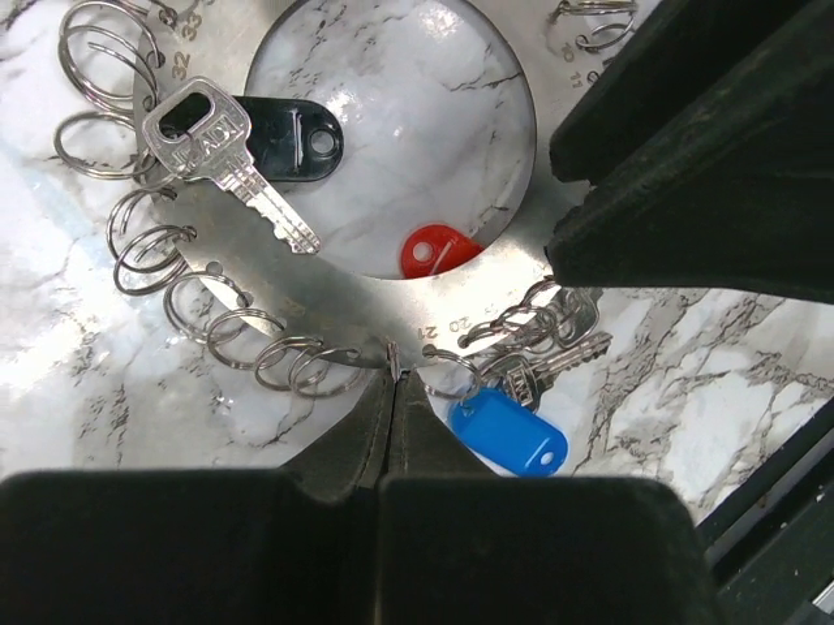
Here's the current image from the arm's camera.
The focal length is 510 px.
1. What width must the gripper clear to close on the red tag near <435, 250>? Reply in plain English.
A grasp on the red tag near <435, 250> requires a jaw opening of about 0.015 meters.
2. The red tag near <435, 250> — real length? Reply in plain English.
From one end to the other, the red tag near <435, 250> is roughly 0.023 meters.
